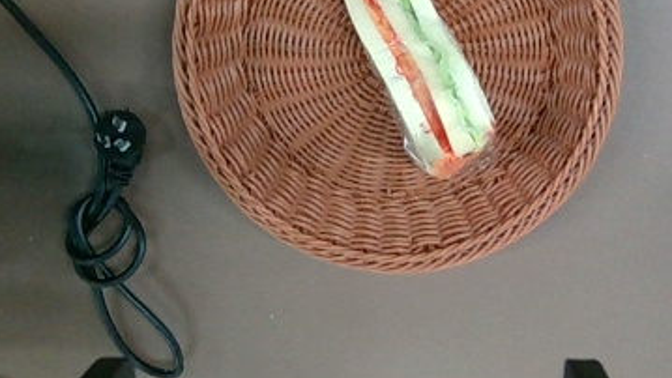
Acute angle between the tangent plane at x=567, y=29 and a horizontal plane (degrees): 60
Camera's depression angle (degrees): 69
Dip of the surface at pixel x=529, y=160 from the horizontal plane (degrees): 58
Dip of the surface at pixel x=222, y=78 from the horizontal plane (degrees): 58
